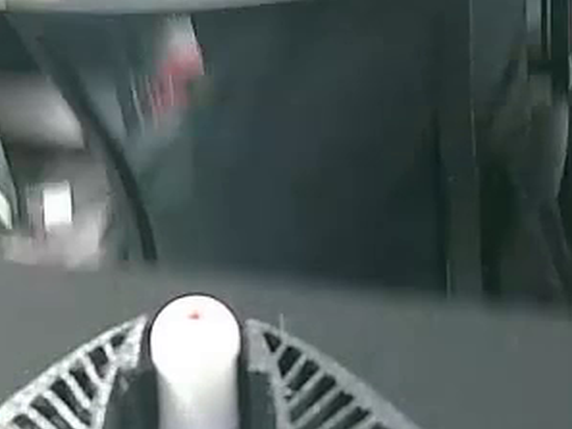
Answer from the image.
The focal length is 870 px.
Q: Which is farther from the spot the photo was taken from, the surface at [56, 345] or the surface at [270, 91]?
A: surface at [270, 91]
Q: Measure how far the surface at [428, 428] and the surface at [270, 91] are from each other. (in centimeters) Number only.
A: 40.1
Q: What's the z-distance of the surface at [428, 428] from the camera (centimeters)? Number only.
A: 43.4
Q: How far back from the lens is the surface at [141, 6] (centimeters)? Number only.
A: 75.1
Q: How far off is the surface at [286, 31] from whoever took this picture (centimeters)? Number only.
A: 73.2
